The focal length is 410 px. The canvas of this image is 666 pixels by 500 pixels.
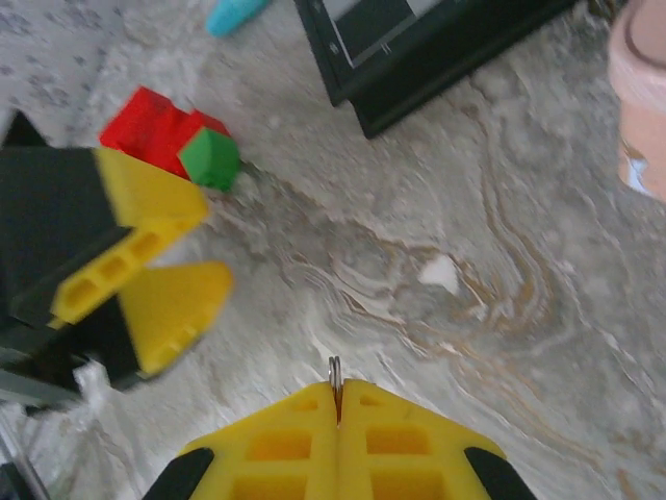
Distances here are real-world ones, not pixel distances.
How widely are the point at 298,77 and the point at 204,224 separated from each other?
13.5 centimetres

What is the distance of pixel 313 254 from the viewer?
10.13 inches

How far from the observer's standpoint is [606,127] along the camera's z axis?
182 millimetres

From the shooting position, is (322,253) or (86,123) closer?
(322,253)

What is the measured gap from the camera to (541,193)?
191 mm

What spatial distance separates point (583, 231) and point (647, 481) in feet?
0.319

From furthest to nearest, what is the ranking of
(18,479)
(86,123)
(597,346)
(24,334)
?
(86,123)
(18,479)
(597,346)
(24,334)

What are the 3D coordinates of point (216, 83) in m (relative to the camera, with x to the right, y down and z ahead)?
(-0.106, -0.150, 0.365)

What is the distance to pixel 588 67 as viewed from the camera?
19.2cm

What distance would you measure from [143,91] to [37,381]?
258mm

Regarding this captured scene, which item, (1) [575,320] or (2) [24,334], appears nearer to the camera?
(2) [24,334]

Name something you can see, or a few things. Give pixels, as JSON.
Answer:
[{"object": "key", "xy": [335, 372]}]

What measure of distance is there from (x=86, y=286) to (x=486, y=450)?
0.122 meters

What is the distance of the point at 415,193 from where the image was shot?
8.96 inches

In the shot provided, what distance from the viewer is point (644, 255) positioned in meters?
0.163

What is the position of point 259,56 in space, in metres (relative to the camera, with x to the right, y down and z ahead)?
(-0.063, -0.163, 0.340)

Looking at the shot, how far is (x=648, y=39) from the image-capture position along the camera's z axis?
10.4 centimetres

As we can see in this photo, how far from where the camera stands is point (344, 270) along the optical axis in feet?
0.792
